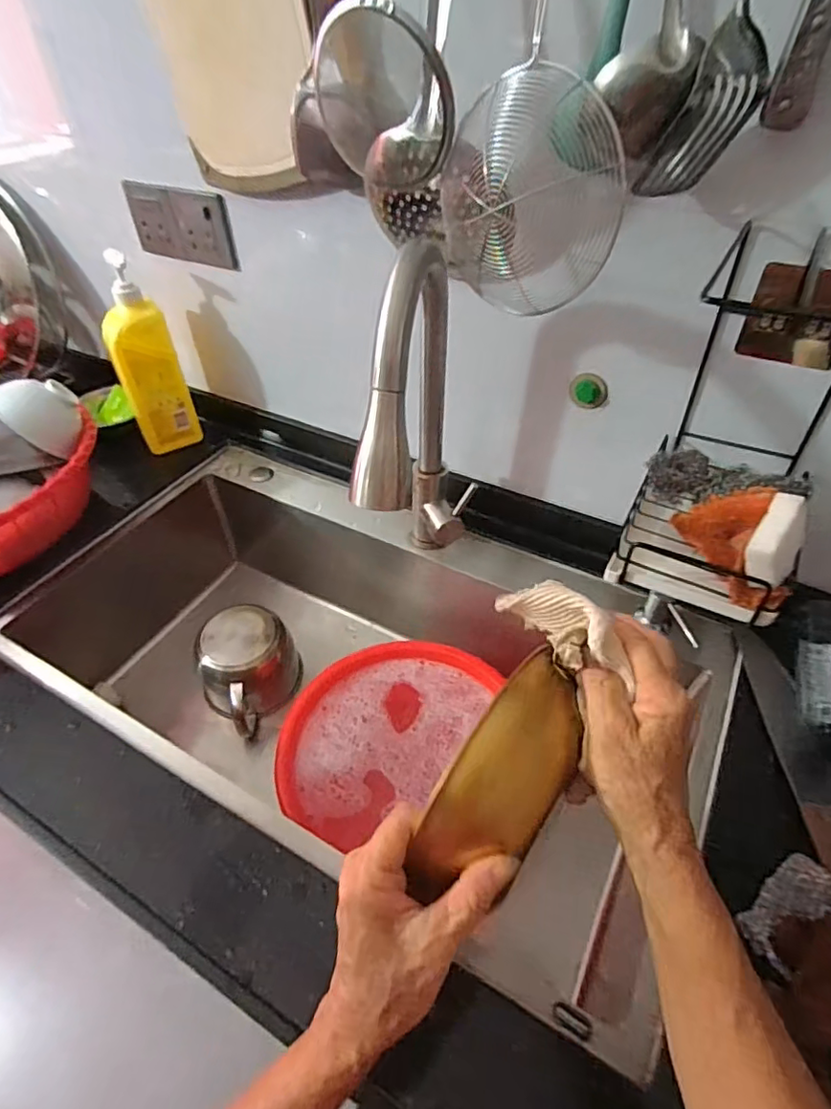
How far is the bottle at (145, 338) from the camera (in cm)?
83.9
